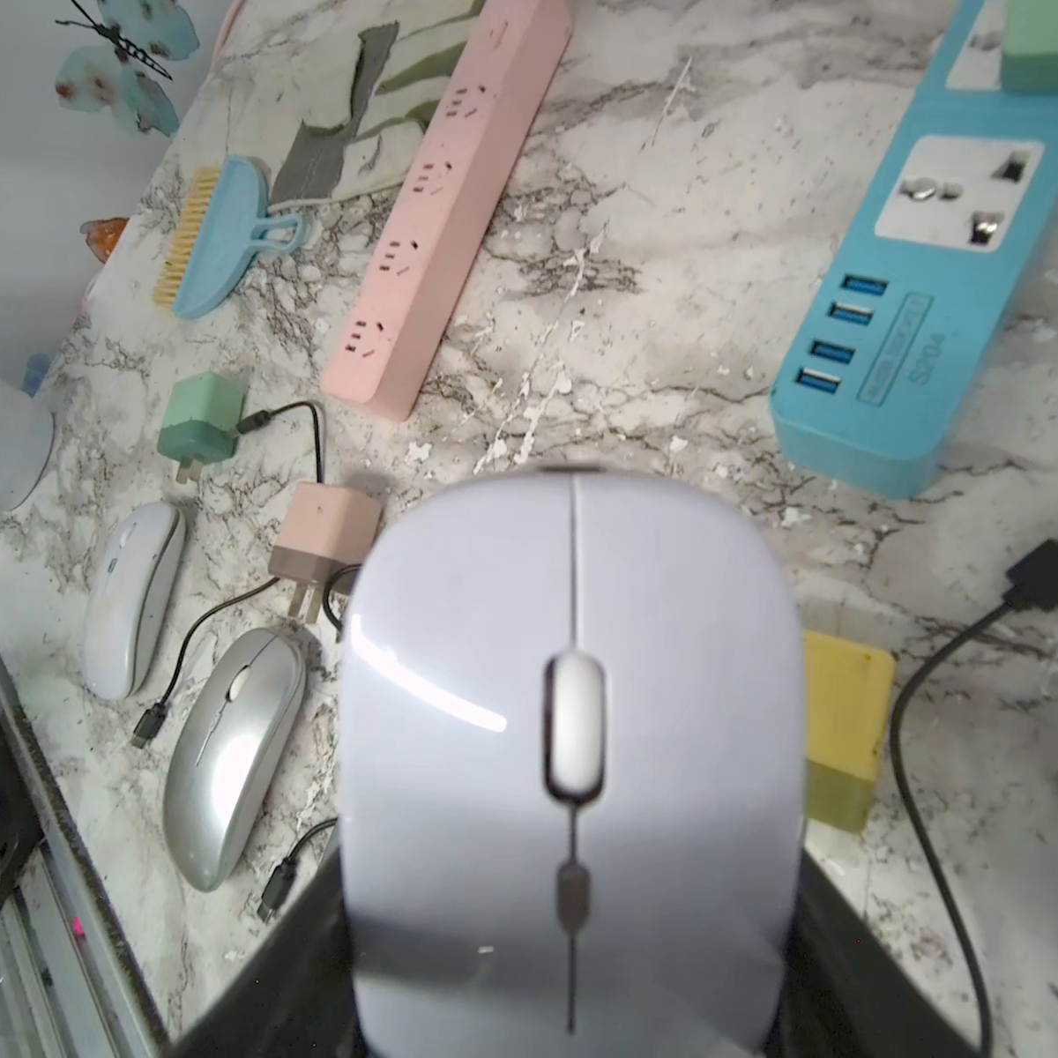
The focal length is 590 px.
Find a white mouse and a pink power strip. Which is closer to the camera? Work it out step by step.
White mouse: at (569, 670), depth ≈ 6.5 cm
Pink power strip: at (510, 56), depth ≈ 29.4 cm
Depths: 6.5 < 29.4
Answer: white mouse
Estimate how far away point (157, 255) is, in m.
0.494
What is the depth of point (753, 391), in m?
0.219
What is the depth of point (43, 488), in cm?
47.8
